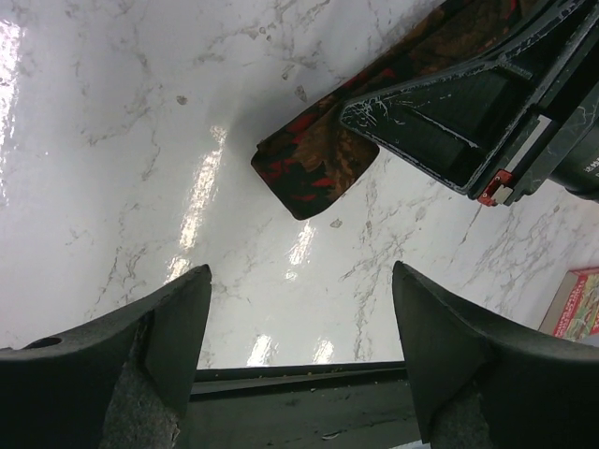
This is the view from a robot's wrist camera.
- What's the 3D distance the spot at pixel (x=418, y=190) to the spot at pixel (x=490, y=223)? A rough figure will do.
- Going straight from the spot at pixel (x=418, y=190) to the spot at pixel (x=490, y=223) covers 13 centimeters.
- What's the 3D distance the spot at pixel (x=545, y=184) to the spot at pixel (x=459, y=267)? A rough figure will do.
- Going straight from the spot at pixel (x=545, y=184) to the spot at pixel (x=459, y=267) covers 15 centimeters.
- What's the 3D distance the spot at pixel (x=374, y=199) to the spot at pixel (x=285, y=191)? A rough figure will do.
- Going straight from the spot at pixel (x=374, y=199) to the spot at pixel (x=285, y=191) covers 12 centimeters.
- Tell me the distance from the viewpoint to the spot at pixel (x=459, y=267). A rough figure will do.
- The distance between the lens and the spot at pixel (x=459, y=267) is 40 centimeters.
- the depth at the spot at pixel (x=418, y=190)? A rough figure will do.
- Seen from the camera, the spot at pixel (x=418, y=190) lies at a depth of 32 centimeters.
